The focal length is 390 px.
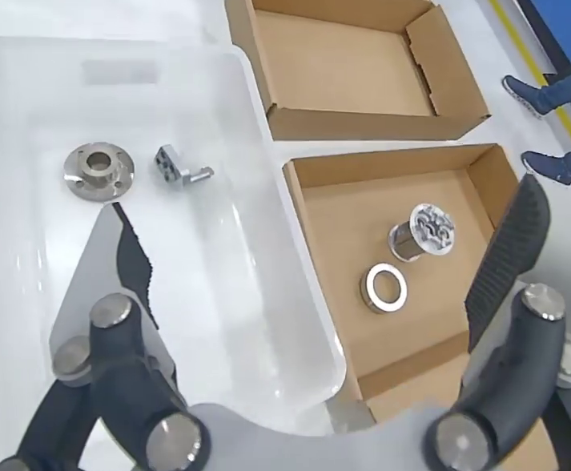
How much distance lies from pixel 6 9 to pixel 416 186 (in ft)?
1.599

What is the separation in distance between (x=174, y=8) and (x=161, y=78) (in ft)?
0.479

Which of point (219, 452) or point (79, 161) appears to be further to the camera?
point (79, 161)

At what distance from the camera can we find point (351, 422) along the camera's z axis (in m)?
0.353

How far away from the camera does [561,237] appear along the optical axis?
0.075 metres

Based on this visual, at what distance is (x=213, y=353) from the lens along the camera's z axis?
34.8 centimetres

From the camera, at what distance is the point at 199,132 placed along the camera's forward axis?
394 millimetres

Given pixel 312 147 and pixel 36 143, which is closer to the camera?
pixel 36 143

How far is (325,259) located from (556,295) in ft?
1.101

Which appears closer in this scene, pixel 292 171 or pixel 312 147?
pixel 292 171

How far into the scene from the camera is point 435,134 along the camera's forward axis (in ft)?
1.659

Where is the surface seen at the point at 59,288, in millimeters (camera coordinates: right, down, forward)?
(-172, 40, 324)

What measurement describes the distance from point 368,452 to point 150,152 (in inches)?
14.17

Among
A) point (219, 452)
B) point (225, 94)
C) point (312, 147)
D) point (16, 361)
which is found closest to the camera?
point (219, 452)

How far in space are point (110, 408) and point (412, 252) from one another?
0.381m

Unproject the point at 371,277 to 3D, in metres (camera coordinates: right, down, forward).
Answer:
(0.087, 0.047, 0.406)

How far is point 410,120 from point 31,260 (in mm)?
402

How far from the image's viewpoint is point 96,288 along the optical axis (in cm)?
9.7

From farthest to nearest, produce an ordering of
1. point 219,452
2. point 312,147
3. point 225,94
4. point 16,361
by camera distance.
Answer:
point 312,147, point 225,94, point 16,361, point 219,452

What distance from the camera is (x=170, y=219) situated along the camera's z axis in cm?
36.5

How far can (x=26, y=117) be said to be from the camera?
342 millimetres

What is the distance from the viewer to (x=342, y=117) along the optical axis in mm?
421

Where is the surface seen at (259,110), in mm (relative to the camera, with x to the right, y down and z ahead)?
(-25, -103, 323)
